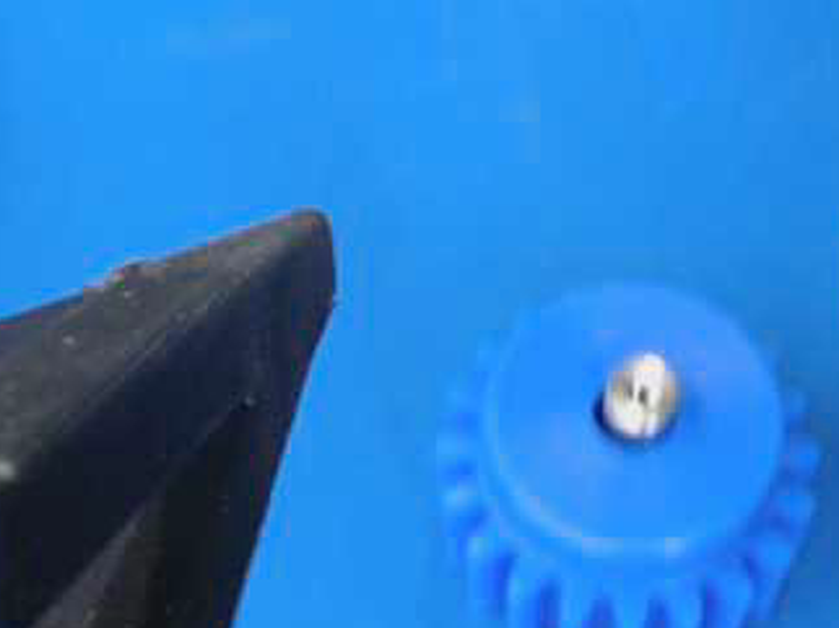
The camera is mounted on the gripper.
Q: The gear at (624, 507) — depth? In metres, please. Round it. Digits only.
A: 0.26
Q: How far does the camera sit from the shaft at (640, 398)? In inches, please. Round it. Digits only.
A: 11
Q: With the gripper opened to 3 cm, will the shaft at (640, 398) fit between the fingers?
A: yep
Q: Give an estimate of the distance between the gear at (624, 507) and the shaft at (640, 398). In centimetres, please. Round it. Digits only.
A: 2
